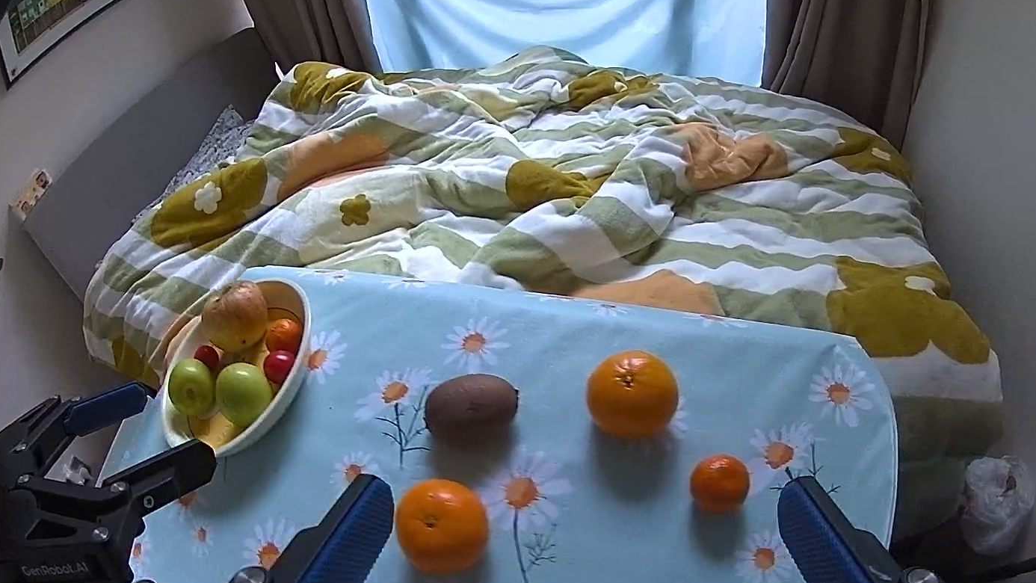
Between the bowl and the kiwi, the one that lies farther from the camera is the bowl.
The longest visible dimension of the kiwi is 6.3 cm.
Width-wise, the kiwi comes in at 4.5 cm.
